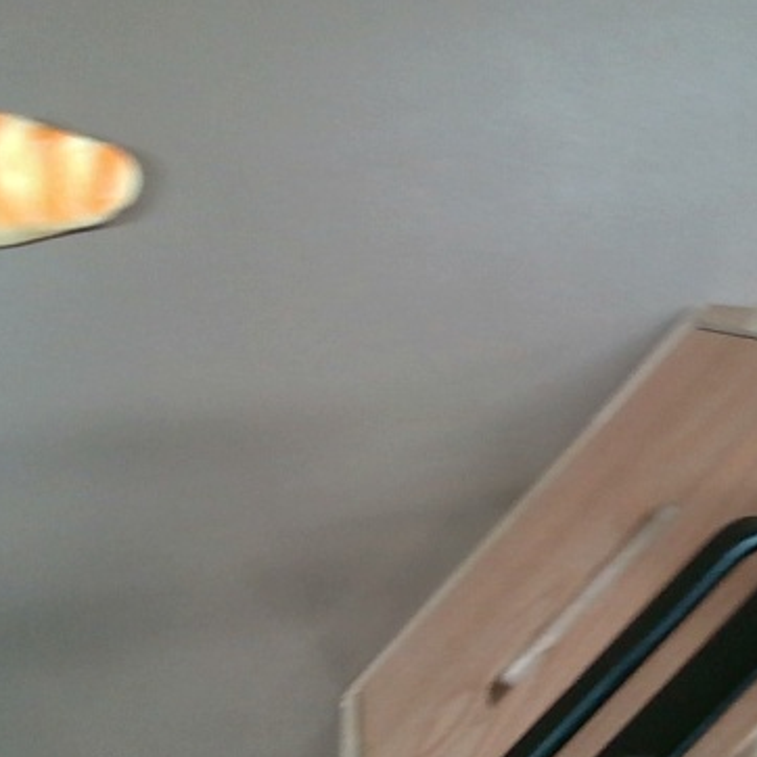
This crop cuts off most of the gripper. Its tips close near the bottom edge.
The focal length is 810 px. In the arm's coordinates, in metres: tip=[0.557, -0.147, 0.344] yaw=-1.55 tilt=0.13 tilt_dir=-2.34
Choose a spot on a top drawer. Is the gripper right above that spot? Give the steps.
Top drawer: at (636, 653)
Spot straight below the gripper: (355, 422)
Offset right in the image ≈ 0.085 m
Offset up in the image ≈ -0.030 m
Image right, in the arm's axes = (cos(yaw), sin(yaw)) = (cos(-1.55), sin(-1.55)) = (0.021, -1.000)
Image up, in the arm's axes = (-sin(yaw), cos(yaw)) = (1.000, 0.021)
Move = offset right × image right + offset up × image up = 0.085 × (0.021, -1.000) + (-0.030) × (1.000, 0.021) = (-0.028, -0.086) m
New position = tip + move = (0.557, -0.147) + (-0.028, -0.086) = (0.529, -0.233) m
Length of the move = √((-0.028)² + (-0.086)²) = 0.090 m
Lined up (within 0.02 m)? 0.090 ≥ 0.02, so no
